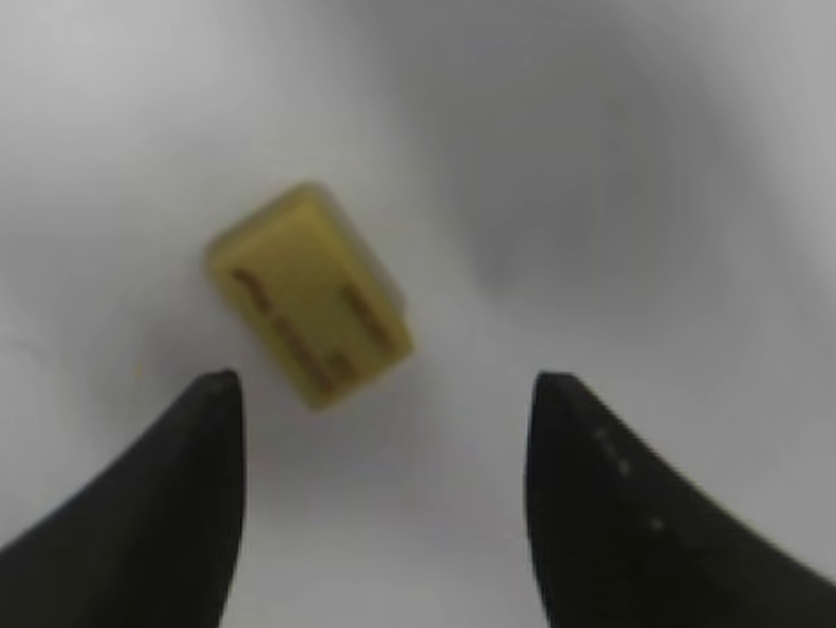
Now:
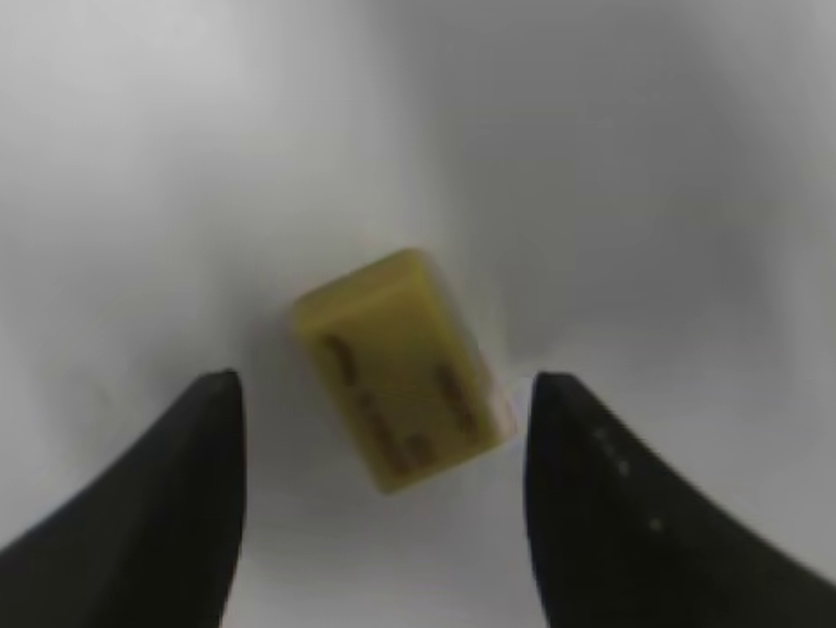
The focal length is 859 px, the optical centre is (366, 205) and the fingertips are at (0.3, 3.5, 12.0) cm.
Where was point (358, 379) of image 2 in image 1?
[271, 306]
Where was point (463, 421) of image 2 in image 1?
[374, 335]
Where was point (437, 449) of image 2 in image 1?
[355, 364]
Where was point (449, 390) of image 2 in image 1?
[357, 307]
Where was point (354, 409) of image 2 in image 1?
[272, 334]
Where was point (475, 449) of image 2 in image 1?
[389, 361]
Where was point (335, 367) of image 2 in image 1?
[247, 298]
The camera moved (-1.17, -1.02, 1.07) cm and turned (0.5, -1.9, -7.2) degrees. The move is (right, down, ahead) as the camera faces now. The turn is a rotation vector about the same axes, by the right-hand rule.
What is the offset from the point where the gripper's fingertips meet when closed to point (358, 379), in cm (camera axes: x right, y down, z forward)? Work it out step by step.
Same point in image 1: (271, 306)
Lens distortion: small
Corrected for the turn = (271, 306) rotated by (-0.5, 1.9, 7.2) degrees = (287, 302)
Shift in y = 302 − 379 = -77 px
Pixels from centre = 302 − 205 = 97 px
Depth = (focal length × move down − pixels from centre × move ahead) ÷ shift = (859 × (-1.02) − 97 × 1.07) ÷ (-77) = (-876.18 − 103.79) ÷ (-77) = -979.97 ÷ (-77) = 12.7 cm
Right of the camera = (x − centre x) × depth ÷ focal length = (358 − 366) × 12.7 ÷ 859 = -0.1 cm
Down from the camera = (y − centre y) × depth ÷ focal length = (379 − 205) × 12.7 ÷ 859 = 2.6 cm
Offset = (right, down, depth) − fingertips = (-0.1, 2.6, 12.7) − (0.3, 3.5, 12.0) = (-0.4, -0.9, 0.7) cm
Is that point where the fingertips would close? maybe
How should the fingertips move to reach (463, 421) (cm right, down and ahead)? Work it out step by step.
Same point in image 1: (374, 335)
Lens distortion: small
Corrected for the turn = (374, 335) rotated by (-0.5, 1.9, 7.2) degrees = (386, 344)
Shift in x = 386 − 463 = -77 px
Pixels from centre = 386 − 366 = 20 px
Depth = (focal length × move right − pixels from centre × move ahead) ÷ shift = (859 × (-1.17) − 20 × 1.07) ÷ (-77) = (-1005.03 − 21.4) ÷ (-77) = -1026.43 ÷ (-77) = 13.3 cm
Right of the camera = (x − centre x) × depth ÷ focal length = (463 − 366) × 13.3 ÷ 859 = 1.5 cm
Down from the camera = (y − centre y) × depth ÷ focal length = (421 − 205) × 13.3 ÷ 859 = 3.3 cm
Offset = (right, down, depth) − fingertips = (1.5, 3.3, 13.3) − (0.3, 3.5, 12.0) = (1.2, -0.2, 1.3) cm
Is that point where the fingertips would close? maybe
